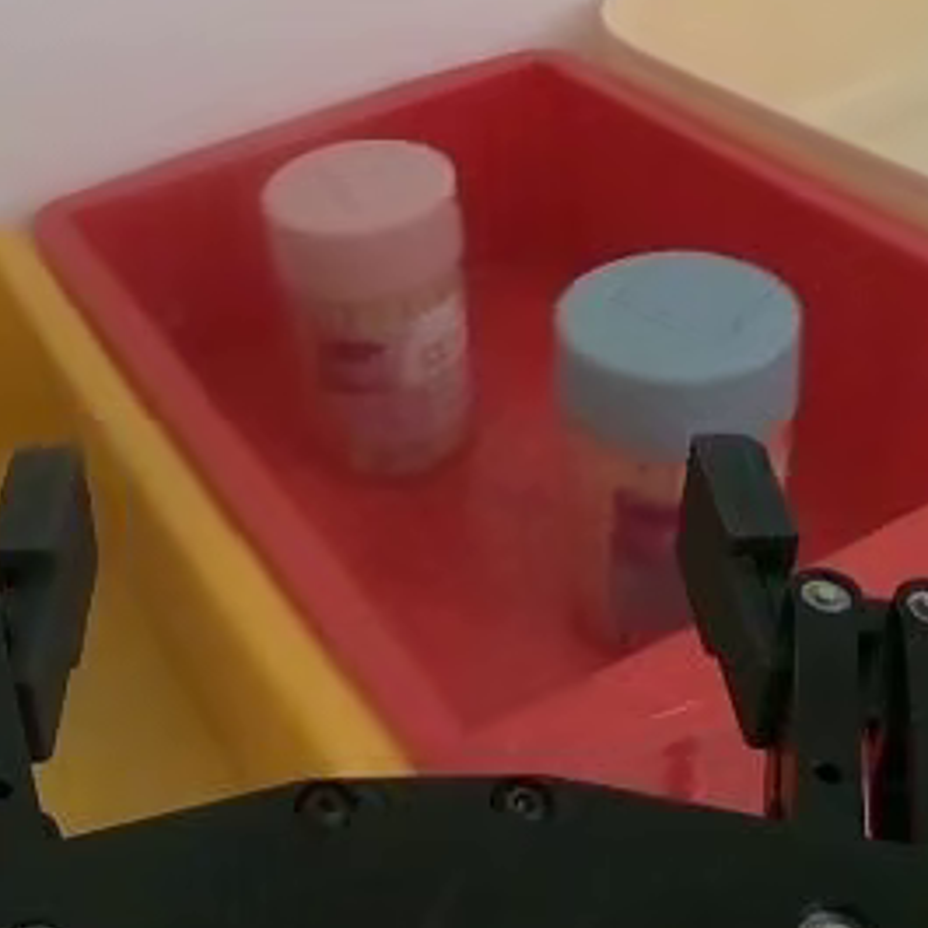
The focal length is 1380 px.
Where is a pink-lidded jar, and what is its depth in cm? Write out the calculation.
Position in the image: (362, 215)
Edges: (357, 141), (379, 472)
Apparent size = √((379 − 357)² + (472 − 141)²) = 332 px
Actual size ≈ 9.2 cm
Depth = focal length × actual size / apparent size = 1380 × 9.2 / 332 = 38.2 cm
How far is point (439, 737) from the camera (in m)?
0.224
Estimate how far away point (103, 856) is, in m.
0.125
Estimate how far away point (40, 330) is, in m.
0.348
